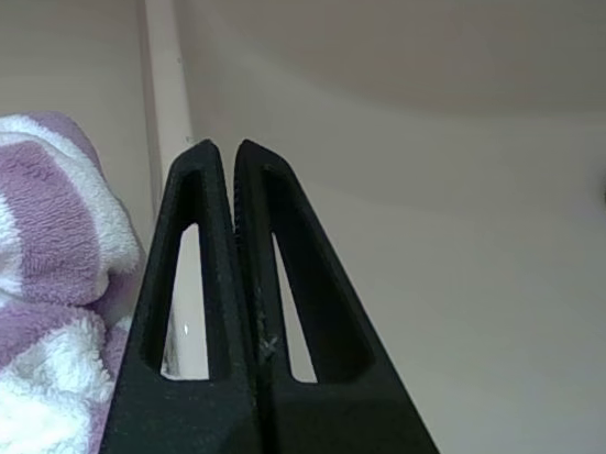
nearer the camera? the spot at x=436, y=217 or the spot at x=54, y=350 The nearer one is the spot at x=54, y=350.
How distant is the spot at x=61, y=91 from the spot at x=436, y=217? The distance is about 24.1 cm.
Tell me how far into the scene the spot at x=61, y=91 sits, measured from the camera. That's 43.3 cm.
In the actual world, the spot at x=528, y=44 is how far from the spot at x=367, y=86? Somewhere around 10.4 cm.
How far is the spot at x=310, y=88 to the spot at x=54, y=350? Close to 32.3 cm.
how about the spot at x=310, y=88, is it farther than 80 cm from the camera
(yes/no) No
How much distance separates the camera from the spot at x=535, y=176? Estimated at 46.6 cm.
